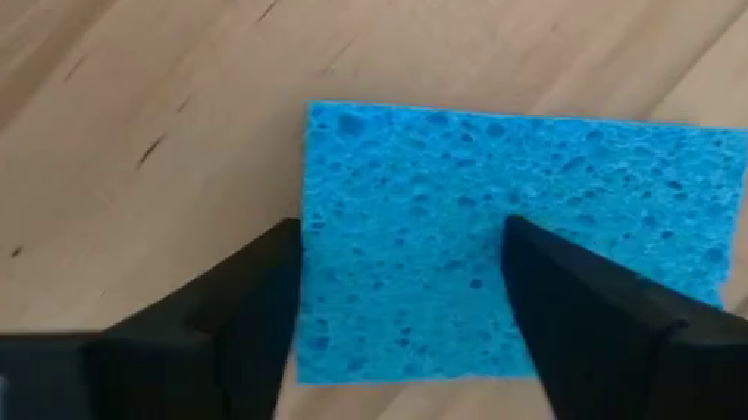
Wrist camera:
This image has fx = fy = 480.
Operator: State the lateral offset of the sponge at (418, 244) with respect to the gripper tips. I need it in meters.
Robot: 0.002 right
